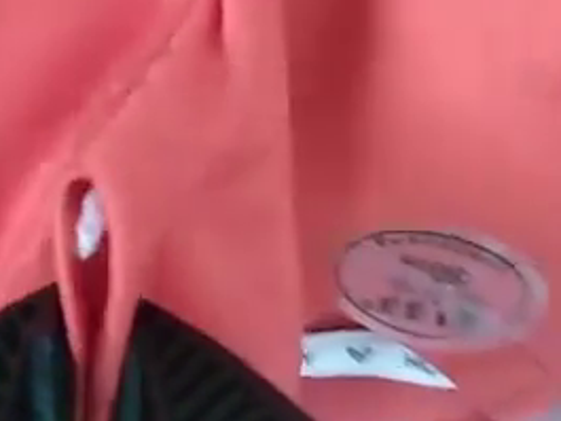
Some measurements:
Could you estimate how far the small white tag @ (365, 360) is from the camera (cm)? 19.5 centimetres
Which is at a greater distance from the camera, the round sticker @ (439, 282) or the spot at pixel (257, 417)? The round sticker @ (439, 282)
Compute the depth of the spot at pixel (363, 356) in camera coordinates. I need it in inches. 7.7 inches
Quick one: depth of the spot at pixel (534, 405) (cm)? 20.7 centimetres
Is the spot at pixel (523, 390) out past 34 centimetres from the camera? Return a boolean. False
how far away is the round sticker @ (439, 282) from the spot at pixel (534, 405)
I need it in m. 0.038 metres
